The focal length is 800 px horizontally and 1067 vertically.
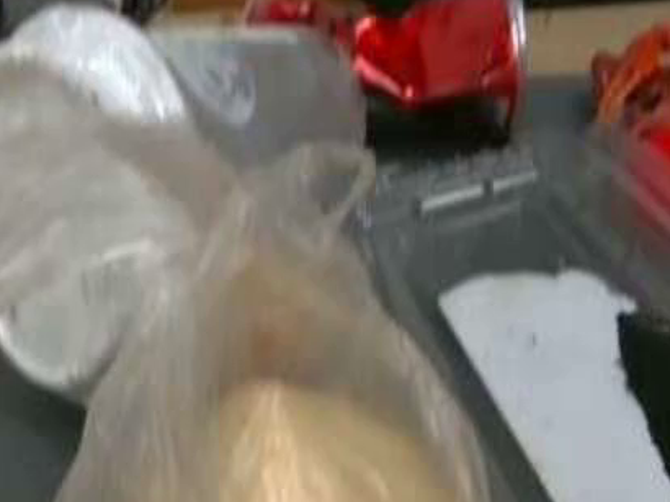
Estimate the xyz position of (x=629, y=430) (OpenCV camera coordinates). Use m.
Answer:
(0.076, 0.036, 0.221)

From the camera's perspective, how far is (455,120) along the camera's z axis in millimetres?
381

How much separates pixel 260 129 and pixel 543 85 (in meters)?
0.245

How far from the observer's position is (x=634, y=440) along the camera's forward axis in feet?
0.712

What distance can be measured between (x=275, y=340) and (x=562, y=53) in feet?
1.410

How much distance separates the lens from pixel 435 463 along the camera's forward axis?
14.4 cm

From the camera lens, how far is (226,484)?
0.412 ft

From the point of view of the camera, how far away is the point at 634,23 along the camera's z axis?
57.1 cm

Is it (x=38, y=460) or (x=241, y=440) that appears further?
(x=38, y=460)

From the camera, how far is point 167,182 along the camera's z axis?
0.447ft

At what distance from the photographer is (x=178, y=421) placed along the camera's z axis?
0.123 metres

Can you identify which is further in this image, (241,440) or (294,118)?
(294,118)

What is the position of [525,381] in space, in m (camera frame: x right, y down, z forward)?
(0.054, 0.029, 0.239)

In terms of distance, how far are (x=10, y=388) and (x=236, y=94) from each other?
10.4 centimetres

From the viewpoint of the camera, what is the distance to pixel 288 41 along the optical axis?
0.976ft

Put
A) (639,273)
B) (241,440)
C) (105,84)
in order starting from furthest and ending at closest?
(639,273) → (105,84) → (241,440)

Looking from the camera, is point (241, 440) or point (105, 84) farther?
point (105, 84)

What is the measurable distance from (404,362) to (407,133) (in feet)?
0.830

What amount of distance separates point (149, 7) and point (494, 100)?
353 mm

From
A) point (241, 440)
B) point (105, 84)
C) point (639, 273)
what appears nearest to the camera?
point (241, 440)

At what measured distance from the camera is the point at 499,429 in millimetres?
225

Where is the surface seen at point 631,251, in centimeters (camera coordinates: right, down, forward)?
(9.8, 0.1, 28.5)

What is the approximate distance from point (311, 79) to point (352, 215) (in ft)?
0.147
